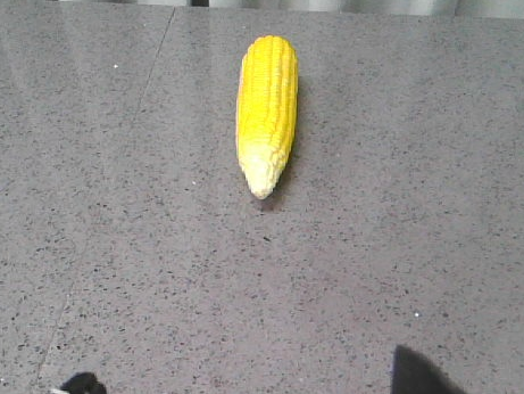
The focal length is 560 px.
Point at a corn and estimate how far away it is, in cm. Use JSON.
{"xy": [267, 113], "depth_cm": 42.1}
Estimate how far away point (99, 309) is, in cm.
34.8
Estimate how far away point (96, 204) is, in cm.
41.4
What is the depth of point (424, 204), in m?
0.416
